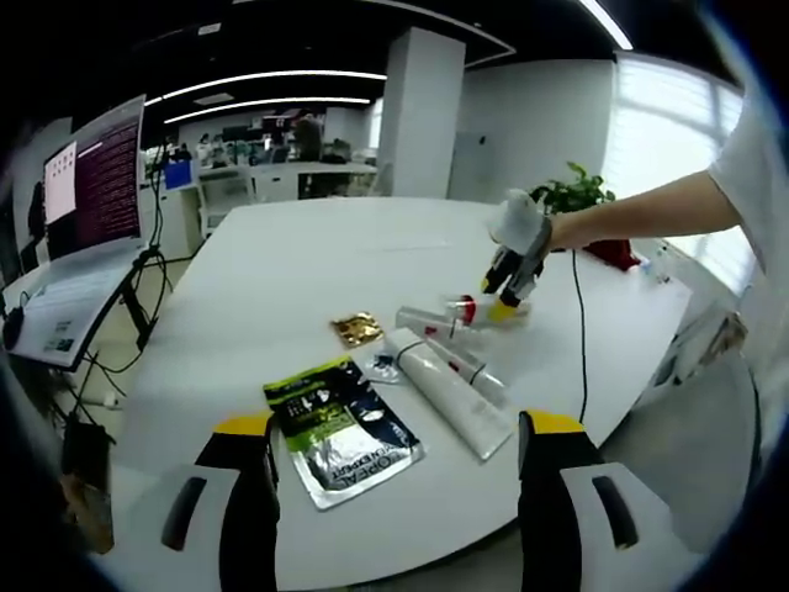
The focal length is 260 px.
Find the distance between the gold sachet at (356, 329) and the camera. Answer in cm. Maybe 37.4 cm.
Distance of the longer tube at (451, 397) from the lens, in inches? Around 10.6 in.
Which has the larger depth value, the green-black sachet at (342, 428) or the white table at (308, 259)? Farther: the white table
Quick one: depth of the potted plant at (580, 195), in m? Its depth is about 0.796 m.
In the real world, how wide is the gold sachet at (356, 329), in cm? roughly 6.3 cm
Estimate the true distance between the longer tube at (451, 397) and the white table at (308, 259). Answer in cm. 42.8 cm
